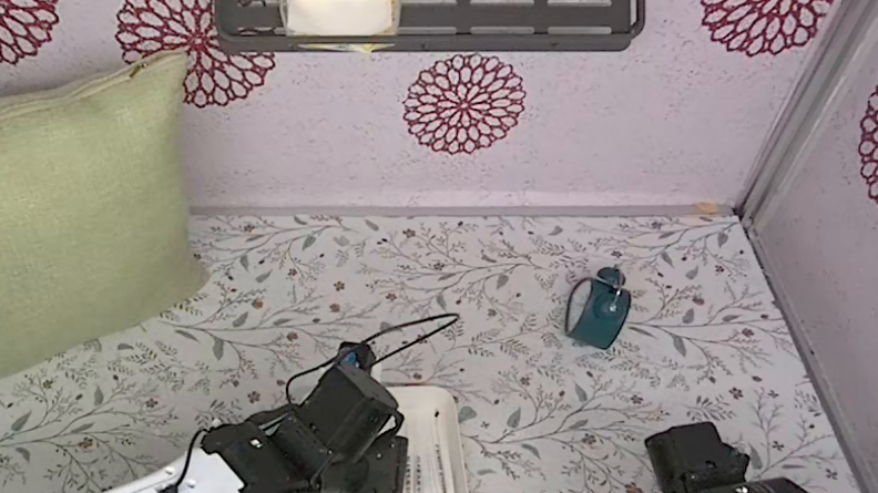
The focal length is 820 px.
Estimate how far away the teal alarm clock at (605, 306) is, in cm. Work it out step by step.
Edge pixels: (593, 344), (617, 267)
True size ~ 10.3 cm
Size in pixels = sqrt((617 - 593)**2 + (344 - 267)**2) = 81 px
Depth = focal length * true size / size in pixels = 820 * 10.3 / 81 = 104.3 cm
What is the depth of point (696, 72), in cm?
112.3
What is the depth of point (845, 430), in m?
1.056
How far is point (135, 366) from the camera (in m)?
1.070
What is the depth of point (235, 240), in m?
1.216
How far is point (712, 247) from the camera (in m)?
1.209
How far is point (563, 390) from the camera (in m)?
1.048
